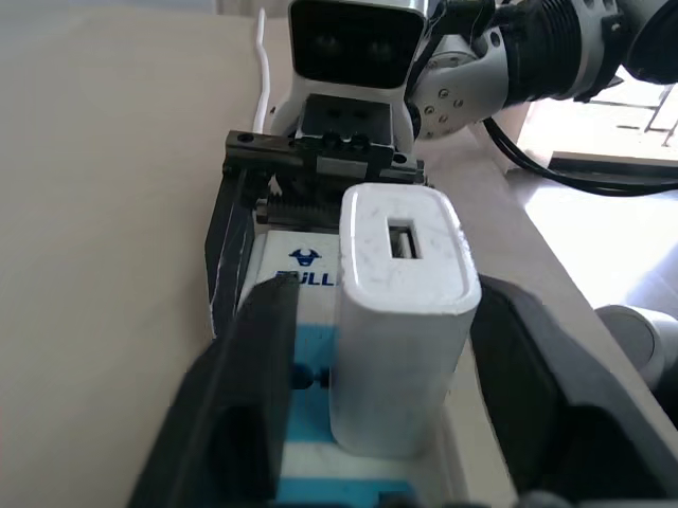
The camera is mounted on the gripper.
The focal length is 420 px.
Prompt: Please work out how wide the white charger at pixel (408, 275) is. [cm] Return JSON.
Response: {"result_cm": 2.4}

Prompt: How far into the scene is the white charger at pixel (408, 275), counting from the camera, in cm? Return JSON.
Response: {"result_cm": 7.7}

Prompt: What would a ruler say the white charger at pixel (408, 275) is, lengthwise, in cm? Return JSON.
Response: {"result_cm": 6.4}

